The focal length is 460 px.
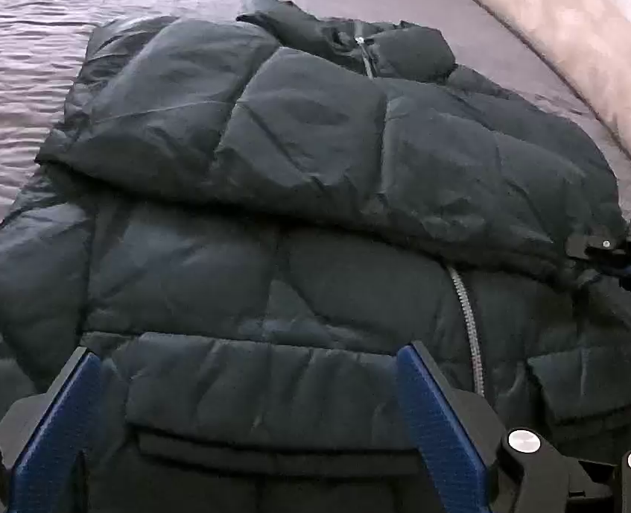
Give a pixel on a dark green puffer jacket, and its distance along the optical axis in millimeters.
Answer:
(255,282), 219 millimeters

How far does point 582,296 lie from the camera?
291mm

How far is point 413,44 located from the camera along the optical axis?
1.565 ft

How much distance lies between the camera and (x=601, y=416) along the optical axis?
9.32 inches

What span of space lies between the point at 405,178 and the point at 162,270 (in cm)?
15.4

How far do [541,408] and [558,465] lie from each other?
0.185 m

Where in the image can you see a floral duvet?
[628,7]

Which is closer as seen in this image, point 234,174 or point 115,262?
point 115,262

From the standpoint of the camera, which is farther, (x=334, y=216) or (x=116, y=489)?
(x=334, y=216)

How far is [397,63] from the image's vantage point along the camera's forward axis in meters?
0.448

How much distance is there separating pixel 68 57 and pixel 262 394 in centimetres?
37.7

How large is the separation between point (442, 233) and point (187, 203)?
0.146m

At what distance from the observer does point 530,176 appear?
1.058ft

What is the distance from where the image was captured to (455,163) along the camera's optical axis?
301 mm

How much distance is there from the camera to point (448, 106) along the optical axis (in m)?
0.385

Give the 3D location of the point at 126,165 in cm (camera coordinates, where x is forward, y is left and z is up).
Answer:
(22.4, 10.0, 4.8)

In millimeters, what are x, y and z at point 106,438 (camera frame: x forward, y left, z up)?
(158, 81, -75)

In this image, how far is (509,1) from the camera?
83.7 centimetres

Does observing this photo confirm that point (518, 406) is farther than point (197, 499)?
Yes
